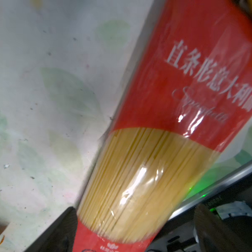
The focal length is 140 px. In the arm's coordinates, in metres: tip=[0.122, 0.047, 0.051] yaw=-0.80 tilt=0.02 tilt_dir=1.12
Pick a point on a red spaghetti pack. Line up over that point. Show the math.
Red spaghetti pack: at (158, 163)
Going straight down, the gripper lands at: (132, 194)
Error right in the image ≈ 0.018 m
Error up in the image ≈ 0.024 m
Image right, in the arm's axes = (cos(yaw), sin(yaw)) = (cos(-0.80), sin(-0.80)) = (0.697, -0.717)
Image up, in the arm's axes = (-sin(yaw), cos(yaw)) = (0.717, 0.697)
Move = error right × image right + error up × image up = 0.018 × (0.697, -0.717) + 0.024 × (0.717, 0.697) = (0.030, 0.004) m
Target = tip + move = (0.122, 0.047) + (0.030, 0.004) = (0.152, 0.051) m
Length of the move = √(0.030² + 0.004²) = 0.030 m
Lined up before the move (within 0.02 m)? 0.030 ≥ 0.02, so no
